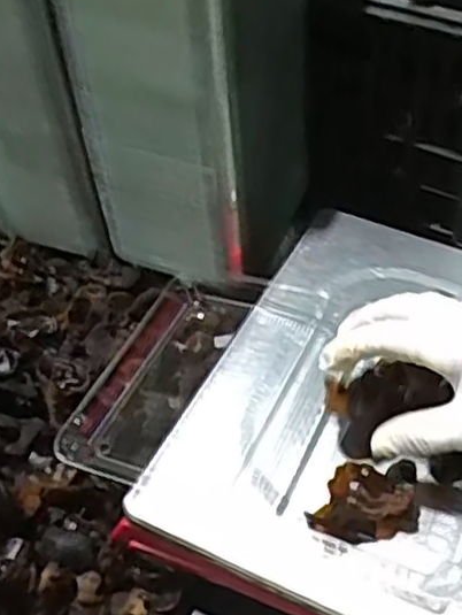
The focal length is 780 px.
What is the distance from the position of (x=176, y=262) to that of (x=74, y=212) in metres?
0.097

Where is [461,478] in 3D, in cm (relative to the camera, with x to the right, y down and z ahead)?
(14.0, 10.5, 45.8)

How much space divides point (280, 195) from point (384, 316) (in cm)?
31.7

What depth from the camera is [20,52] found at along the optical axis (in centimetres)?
57.2

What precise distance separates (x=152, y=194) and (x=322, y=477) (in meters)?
0.273

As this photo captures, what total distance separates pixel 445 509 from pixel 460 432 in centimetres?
8.2

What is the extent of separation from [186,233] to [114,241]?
0.083 meters

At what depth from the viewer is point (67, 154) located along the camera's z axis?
2.070ft

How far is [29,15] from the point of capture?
546 mm

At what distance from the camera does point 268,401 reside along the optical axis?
20.16 inches

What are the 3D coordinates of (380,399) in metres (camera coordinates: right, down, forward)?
(0.094, 0.057, 0.474)

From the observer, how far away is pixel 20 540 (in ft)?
1.656

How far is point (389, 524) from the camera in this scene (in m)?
0.446

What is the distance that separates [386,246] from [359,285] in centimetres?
4.0

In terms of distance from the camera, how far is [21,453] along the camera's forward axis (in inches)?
21.26

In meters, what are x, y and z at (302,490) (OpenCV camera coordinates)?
(0.044, 0.111, 0.465)

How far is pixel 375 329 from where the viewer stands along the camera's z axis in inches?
16.82

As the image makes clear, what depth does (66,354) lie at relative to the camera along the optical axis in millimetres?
646
